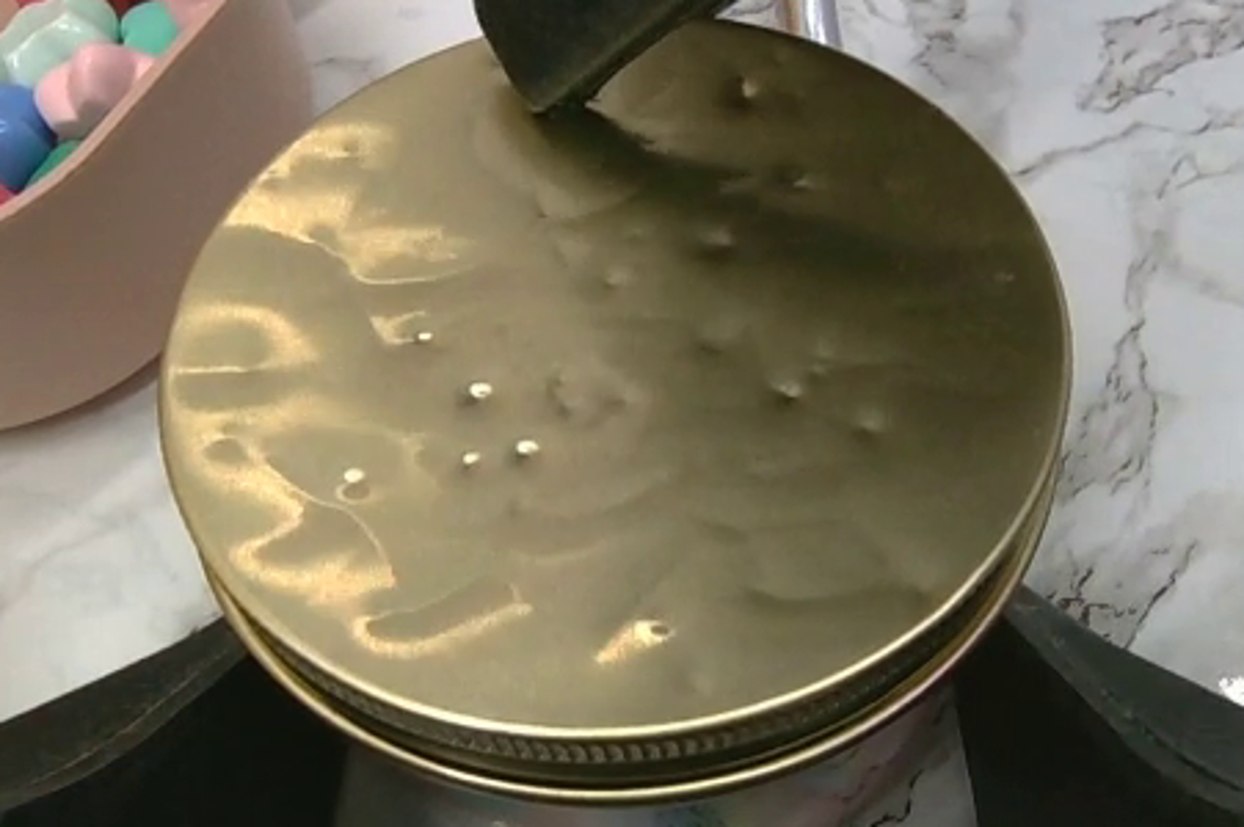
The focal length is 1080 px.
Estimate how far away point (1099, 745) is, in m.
0.09
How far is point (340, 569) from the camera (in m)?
0.09
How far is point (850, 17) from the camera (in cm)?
21.9
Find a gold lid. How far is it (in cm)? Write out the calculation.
Location: (610, 436)
Opposite edges: (167, 447), (1065, 364)
Apparent span = sqrt((1065 - 167)^2 + (447 - 364)^2) = 902 px
Actual span ≈ 7.7 cm
Distance from the camera = focal length * actual span / apparent span = 1080 * 7.7 / 902 = 9.2 cm
